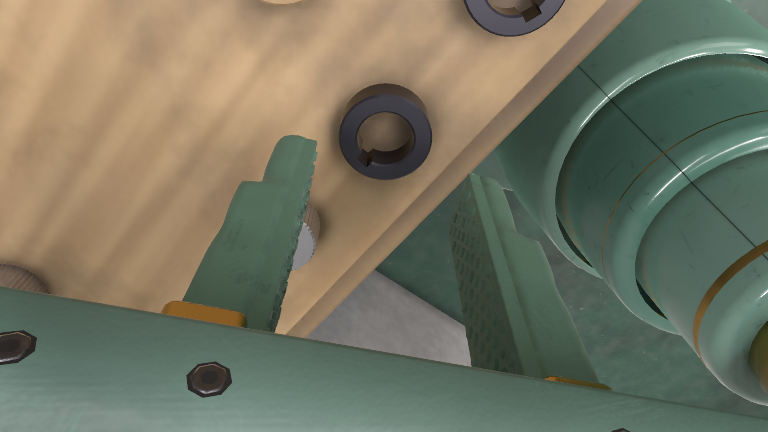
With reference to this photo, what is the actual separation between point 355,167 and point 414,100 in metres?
0.031

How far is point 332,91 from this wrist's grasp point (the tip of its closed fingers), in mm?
49

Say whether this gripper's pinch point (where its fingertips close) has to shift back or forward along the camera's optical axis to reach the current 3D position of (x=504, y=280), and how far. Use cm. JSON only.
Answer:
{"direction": "back", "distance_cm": 4.3}

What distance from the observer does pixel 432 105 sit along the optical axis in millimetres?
185

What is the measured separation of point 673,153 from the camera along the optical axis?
0.449 meters

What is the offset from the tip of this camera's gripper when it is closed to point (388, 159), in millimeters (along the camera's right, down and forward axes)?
(1, -12, 35)

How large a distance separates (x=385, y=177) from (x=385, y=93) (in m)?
0.031

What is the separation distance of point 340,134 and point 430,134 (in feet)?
0.100

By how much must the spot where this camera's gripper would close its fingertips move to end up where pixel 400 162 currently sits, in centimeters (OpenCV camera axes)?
(0.5, -1.0, 3.1)

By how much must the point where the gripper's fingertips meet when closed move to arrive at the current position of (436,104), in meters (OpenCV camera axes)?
(0.018, -0.031, 0.032)

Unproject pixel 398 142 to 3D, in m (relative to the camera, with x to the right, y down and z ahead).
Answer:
(0.005, -0.027, 0.192)

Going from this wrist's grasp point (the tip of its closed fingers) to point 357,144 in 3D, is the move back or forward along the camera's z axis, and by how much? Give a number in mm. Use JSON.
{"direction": "forward", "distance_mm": 28}

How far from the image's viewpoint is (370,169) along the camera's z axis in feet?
0.607

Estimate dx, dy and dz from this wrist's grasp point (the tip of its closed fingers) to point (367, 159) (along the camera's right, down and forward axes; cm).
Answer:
(-0.7, -1.2, 3.7)

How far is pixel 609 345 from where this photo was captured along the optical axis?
1.470 m

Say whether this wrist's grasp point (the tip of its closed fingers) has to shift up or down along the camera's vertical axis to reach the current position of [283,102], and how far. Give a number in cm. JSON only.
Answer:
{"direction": "up", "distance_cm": 3.1}

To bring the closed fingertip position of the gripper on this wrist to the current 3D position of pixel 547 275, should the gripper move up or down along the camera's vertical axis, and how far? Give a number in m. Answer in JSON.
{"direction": "down", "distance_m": 0.022}

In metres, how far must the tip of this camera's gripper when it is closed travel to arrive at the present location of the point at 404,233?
0.078

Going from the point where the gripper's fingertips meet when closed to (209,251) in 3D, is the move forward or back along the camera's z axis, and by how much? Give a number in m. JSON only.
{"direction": "back", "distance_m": 0.058}

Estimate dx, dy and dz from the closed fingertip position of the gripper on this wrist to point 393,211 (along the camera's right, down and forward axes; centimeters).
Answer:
(0.3, 0.7, 5.6)
